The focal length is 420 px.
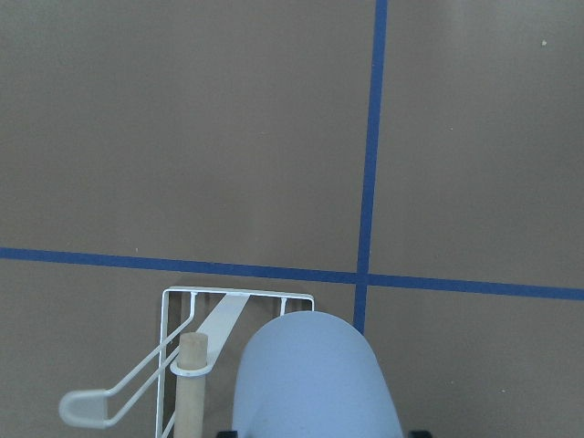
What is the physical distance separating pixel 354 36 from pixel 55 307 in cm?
36.0

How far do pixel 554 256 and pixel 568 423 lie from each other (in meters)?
0.150

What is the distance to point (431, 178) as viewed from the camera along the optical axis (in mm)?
368

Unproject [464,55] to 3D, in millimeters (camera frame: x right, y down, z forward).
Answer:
(148, -142, 363)

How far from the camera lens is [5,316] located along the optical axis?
387 mm

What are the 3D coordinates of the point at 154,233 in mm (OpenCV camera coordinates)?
(-123, 11, 379)

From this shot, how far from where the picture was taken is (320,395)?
0.481 feet

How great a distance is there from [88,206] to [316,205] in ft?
0.670

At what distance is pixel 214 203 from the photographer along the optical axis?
1.232ft

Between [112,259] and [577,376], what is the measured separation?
0.425m

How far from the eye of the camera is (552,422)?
1.224 feet

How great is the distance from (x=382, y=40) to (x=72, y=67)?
0.898 feet

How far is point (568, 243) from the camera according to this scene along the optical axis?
0.366 m

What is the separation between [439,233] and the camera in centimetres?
37.0

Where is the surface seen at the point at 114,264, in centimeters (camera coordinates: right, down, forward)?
(-15.9, 3.9, 38.0)

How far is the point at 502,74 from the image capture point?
36.2 cm

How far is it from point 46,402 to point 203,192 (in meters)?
0.244

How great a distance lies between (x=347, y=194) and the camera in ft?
1.218
